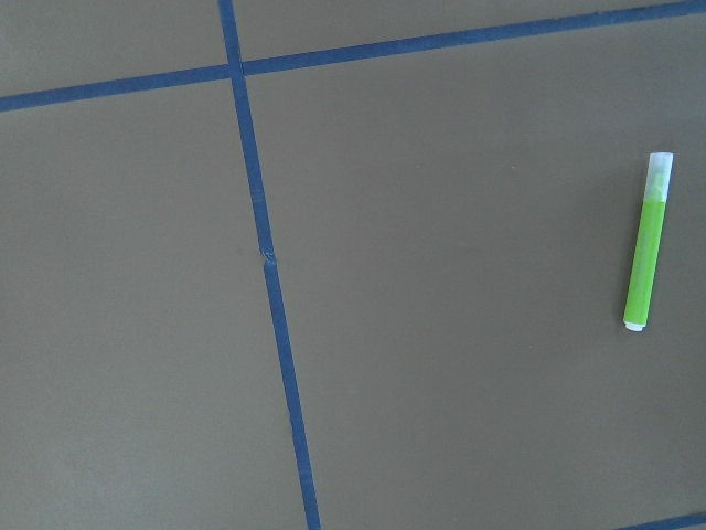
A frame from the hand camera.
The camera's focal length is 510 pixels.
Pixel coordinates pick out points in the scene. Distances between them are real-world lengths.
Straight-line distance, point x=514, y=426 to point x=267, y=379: 19 cm.
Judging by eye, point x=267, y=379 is 39 cm from the camera.
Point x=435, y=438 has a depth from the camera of 40 cm.
